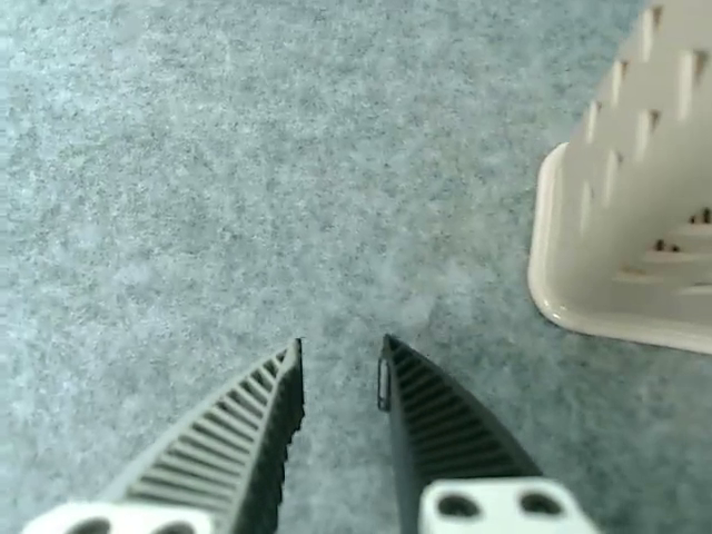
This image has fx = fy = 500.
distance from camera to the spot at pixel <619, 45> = 19.2 cm
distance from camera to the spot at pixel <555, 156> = 17.7 cm
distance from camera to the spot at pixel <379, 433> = 15.8 cm
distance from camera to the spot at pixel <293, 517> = 15.3 cm
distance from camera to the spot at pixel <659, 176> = 10.2 cm
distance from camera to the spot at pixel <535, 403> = 15.6 cm
